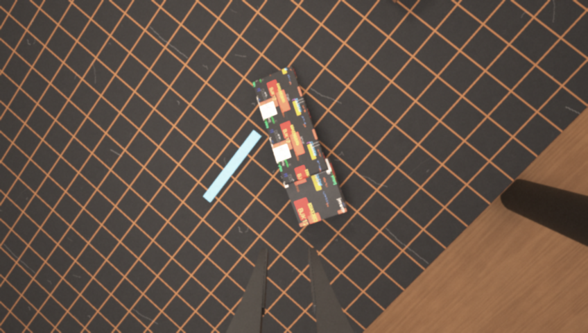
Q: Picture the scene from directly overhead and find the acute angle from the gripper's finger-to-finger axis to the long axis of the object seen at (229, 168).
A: 50°
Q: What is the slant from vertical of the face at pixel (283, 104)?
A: 75°
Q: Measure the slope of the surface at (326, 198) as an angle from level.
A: 0°
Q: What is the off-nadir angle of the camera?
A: 11°
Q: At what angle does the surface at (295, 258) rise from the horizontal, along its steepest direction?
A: 0°
